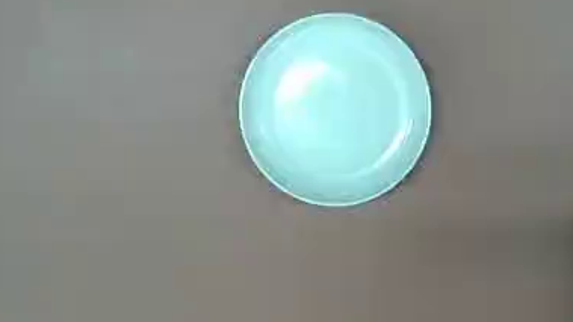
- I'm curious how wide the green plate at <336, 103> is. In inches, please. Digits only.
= 7.9
